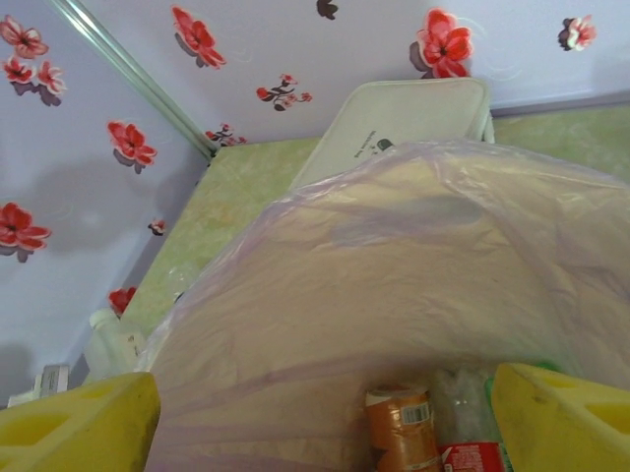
the pink-lined bin located at 374,275 distance from the orange-labelled bottle located at 402,428 (centimeters): 14
distance the spot at 546,153 to the spot at 30,288 (centimeters): 86
the pink-lined bin located at 374,275 depth estimate (centimeters): 27
farther from camera (the orange-labelled bottle located at 402,428 vs the spot at 493,159): orange-labelled bottle located at 402,428
the spot at 245,298 z distance from camera (centimeters): 23
3D distance between the spot at 109,154 and the spot at 9,135 (centimeters): 17
depth reading for the spot at 451,273 (centimeters): 25
